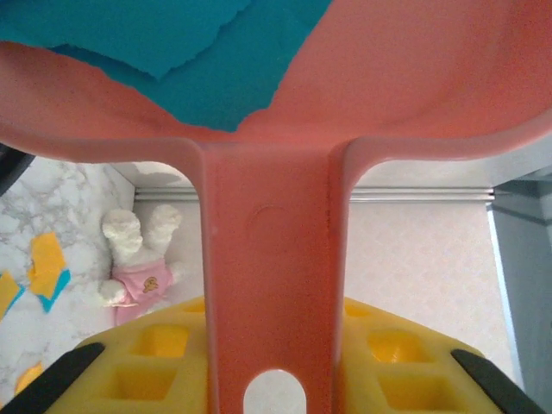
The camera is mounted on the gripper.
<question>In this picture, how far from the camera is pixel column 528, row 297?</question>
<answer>84.6 inches.</answer>
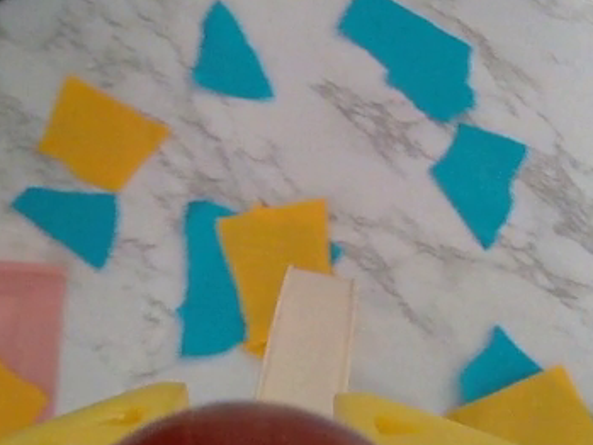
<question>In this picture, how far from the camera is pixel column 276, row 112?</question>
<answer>13.7 inches.</answer>
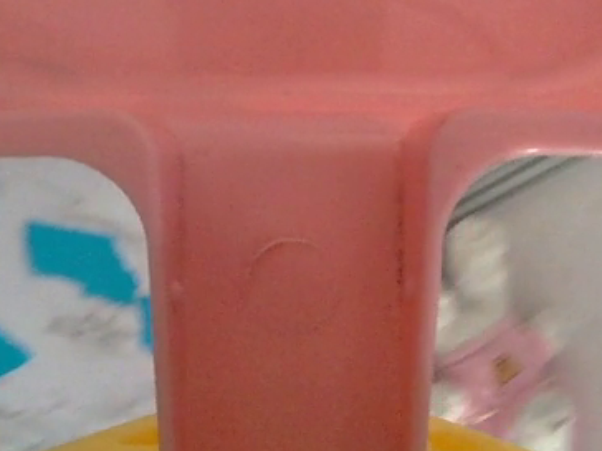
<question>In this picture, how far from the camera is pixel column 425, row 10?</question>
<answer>3.5 inches.</answer>
